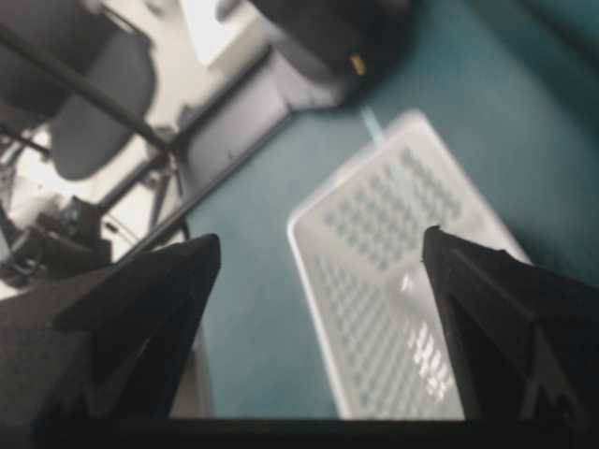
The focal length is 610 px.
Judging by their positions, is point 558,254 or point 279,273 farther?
point 279,273

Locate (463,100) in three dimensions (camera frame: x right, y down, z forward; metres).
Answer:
(0.161, -0.127, 0.583)

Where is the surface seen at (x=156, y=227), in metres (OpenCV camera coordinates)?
(-0.187, -0.008, 0.820)

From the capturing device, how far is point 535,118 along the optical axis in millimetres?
522

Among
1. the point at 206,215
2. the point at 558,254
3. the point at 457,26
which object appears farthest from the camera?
the point at 206,215

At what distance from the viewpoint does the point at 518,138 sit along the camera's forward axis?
0.524 metres

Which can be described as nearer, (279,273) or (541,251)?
(541,251)

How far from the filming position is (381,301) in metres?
0.516

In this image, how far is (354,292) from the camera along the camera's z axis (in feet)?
1.591

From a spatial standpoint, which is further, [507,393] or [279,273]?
[279,273]

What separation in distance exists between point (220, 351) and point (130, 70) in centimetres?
124.8

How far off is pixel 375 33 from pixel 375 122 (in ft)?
0.367

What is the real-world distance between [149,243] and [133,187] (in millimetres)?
161

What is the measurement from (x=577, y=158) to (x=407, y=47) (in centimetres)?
26.1

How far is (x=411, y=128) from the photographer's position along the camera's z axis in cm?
43.8

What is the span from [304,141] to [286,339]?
0.799 ft

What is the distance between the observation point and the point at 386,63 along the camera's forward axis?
0.682 m

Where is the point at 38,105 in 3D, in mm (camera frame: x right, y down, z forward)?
(-796, -397, 1883)

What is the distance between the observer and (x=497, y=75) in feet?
1.872

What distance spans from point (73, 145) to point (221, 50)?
33.40 inches

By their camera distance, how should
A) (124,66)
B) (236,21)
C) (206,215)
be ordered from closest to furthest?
(206,215)
(236,21)
(124,66)

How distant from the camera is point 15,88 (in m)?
1.820

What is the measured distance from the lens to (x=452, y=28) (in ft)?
2.093
